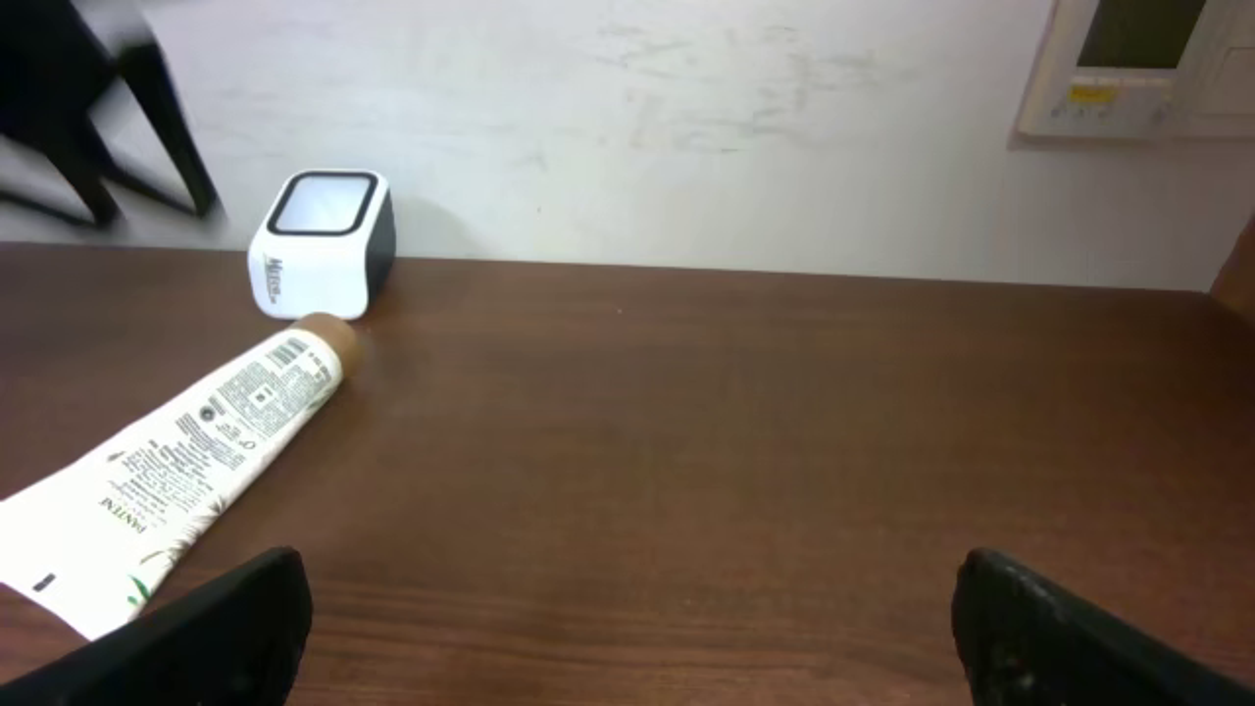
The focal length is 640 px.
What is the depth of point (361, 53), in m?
0.536
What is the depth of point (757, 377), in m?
0.459
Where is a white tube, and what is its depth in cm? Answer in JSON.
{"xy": [102, 526], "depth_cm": 27.2}
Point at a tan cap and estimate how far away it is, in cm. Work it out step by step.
Pixel: (328, 326)
Edge pixels: (308, 314), (357, 362)
Size in the image = √((357 − 308)² + (362 − 314)²) = 69 px
Actual size ≈ 4.4 cm
Distance = focal length × actual size ÷ size in the image = 640 × 4.4 ÷ 69 = 40.8 cm
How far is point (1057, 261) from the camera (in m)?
0.617
